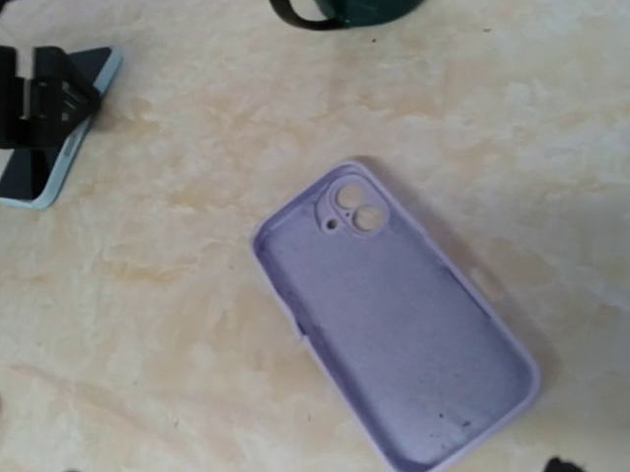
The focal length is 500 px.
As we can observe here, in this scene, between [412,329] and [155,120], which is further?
[155,120]

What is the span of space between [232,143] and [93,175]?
4.62 inches

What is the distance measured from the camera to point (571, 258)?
214 millimetres

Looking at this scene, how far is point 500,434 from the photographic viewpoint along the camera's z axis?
19.6cm

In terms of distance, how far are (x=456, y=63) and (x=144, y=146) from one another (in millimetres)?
214

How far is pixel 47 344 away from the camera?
30.1cm

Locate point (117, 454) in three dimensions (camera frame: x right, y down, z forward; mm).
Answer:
(-108, 120, 252)

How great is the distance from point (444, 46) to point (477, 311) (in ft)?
0.529

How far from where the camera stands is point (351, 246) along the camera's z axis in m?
0.254

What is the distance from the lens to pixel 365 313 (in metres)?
0.238

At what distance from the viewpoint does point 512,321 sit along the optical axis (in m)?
0.213

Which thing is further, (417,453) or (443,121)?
(443,121)

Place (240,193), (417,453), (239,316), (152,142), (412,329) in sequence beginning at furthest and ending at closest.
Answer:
1. (152,142)
2. (240,193)
3. (239,316)
4. (412,329)
5. (417,453)

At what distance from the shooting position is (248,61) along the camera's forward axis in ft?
1.110

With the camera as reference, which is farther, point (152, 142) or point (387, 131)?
point (152, 142)

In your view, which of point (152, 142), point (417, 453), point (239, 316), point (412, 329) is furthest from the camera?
point (152, 142)

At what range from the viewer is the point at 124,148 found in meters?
0.347

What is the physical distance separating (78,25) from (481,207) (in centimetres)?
43.3

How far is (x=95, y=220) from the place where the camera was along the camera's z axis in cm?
32.8

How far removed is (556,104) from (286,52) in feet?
0.578

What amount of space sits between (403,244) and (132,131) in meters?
0.221

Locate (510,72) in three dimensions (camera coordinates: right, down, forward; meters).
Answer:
(0.109, -0.091, 0.263)

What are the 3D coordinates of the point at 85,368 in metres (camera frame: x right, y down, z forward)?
(-0.138, 0.080, 0.282)
